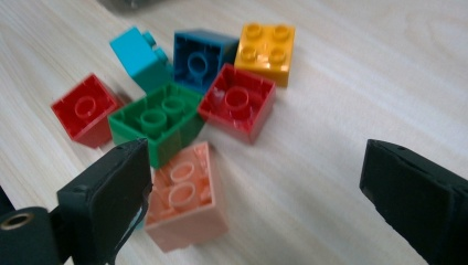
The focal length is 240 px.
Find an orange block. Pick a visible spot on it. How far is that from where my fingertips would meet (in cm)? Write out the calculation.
Where the fingertips would meet: pixel (252, 150), depth ≈ 11.2 cm
Orange block: pixel (264, 56), depth ≈ 13.7 cm
Ahead = object depth - fingertip depth = 13.7 - 11.2 = 2.5 cm
Right of the fingertips ≈ 0.9 cm
Down from the fingertips ≈ -5.2 cm
Total distance = √(ahead² + right² + down²) = √(2.5² + 0.9² + (-5.2)²) = 5.8 cm
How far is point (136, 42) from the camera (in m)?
0.138
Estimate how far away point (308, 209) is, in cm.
12.4
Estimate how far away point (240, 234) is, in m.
0.125
